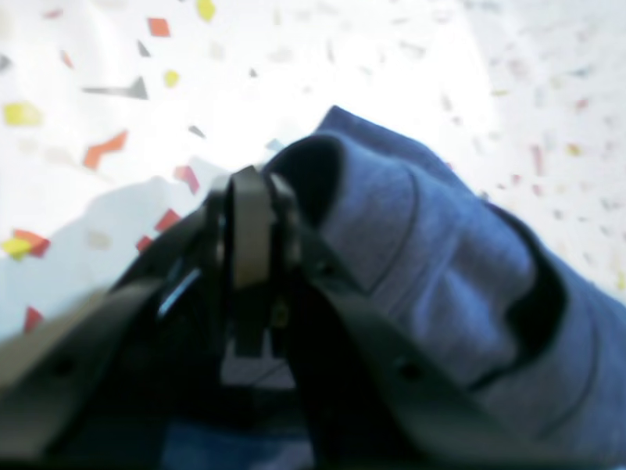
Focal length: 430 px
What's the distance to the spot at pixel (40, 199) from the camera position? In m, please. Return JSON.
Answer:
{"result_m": 0.11}
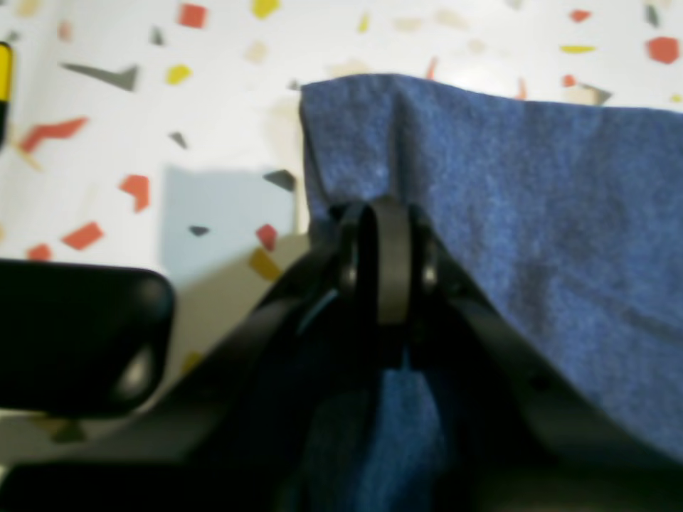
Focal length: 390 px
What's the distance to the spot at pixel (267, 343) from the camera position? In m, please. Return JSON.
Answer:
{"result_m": 0.07}
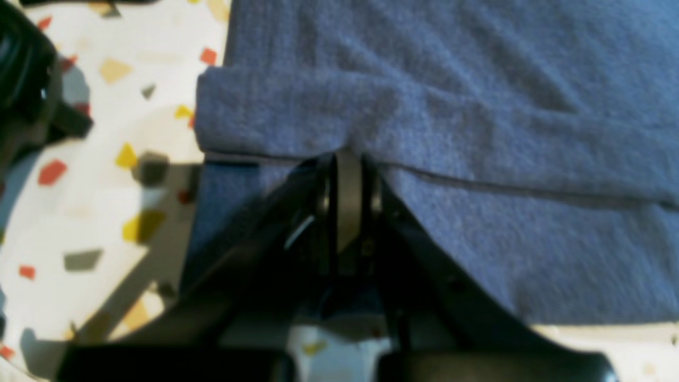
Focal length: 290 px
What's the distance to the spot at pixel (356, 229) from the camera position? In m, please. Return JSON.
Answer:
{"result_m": 0.10}
